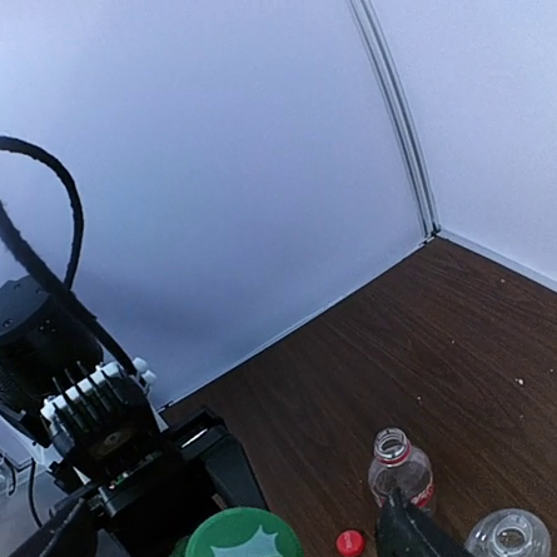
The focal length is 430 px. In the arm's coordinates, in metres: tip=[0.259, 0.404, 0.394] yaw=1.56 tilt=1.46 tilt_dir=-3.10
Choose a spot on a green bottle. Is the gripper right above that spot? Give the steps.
Green bottle: at (242, 556)
Going straight down, the gripper lands at: (238, 527)
Offset right in the image ≈ 0.000 m
Offset up in the image ≈ -0.008 m
Image right, in the arm's axes = (cos(yaw), sin(yaw)) = (cos(1.56), sin(1.56)) = (0.011, 1.000)
Image up, in the arm's axes = (-sin(yaw), cos(yaw)) = (-1.000, 0.011)
Move = offset right × image right + offset up × image up = 0.000 × (0.011, 1.000) + (-0.008) × (-1.000, 0.011) = (0.008, 0.000) m
Goal = tip + move = (0.259, 0.404) + (0.008, 0.000) = (0.267, 0.404) m
Length of the move = √(0.008² + 0.000²) = 0.008 m
Lined up (within 0.02 m)? 0.008 < 0.02, so yes
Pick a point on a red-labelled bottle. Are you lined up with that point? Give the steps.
Red-labelled bottle: at (401, 466)
Going straight down, the gripper lands at: (238, 527)
Offset right in the image ≈ 0.049 m
Offset up in the image ≈ 0.157 m
Image right, in the arm's axes = (cos(yaw), sin(yaw)) = (cos(1.56), sin(1.56)) = (0.011, 1.000)
Image up, in the arm's axes = (-sin(yaw), cos(yaw)) = (-1.000, 0.011)
Move = offset right × image right + offset up × image up = 0.049 × (0.011, 1.000) + 0.157 × (-1.000, 0.011) = (-0.156, 0.051) m
Goal = tip + move = (0.259, 0.404) + (-0.156, 0.051) = (0.103, 0.455) m
Length of the move = √((-0.156)² + 0.051²) = 0.164 m
Lined up (within 0.02 m)? 0.164 ≥ 0.02, so no
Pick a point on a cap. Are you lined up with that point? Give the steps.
Cap: at (351, 543)
Going straight down, the gripper lands at: (238, 527)
Offset right in the image ≈ -0.023 m (as if seen from straight overhead; perspective puts the point's pixel right of the landing spot)
Offset up in the image ≈ 0.152 m (as if seen from straight overhead; perspective puts the point's pixel below the landing spot)
Image right, in the arm's axes = (cos(yaw), sin(yaw)) = (cos(1.56), sin(1.56)) = (0.011, 1.000)
Image up, in the arm's axes = (-sin(yaw), cos(yaw)) = (-1.000, 0.011)
Move = offset right × image right + offset up × image up = -0.023 × (0.011, 1.000) + 0.152 × (-1.000, 0.011) = (-0.152, -0.021) m
Goal = tip + move = (0.259, 0.404) + (-0.152, -0.021) = (0.107, 0.383) m
Length of the move = √((-0.152)² + (-0.021)²) = 0.153 m
Lined up (within 0.02 m)? 0.153 ≥ 0.02, so no
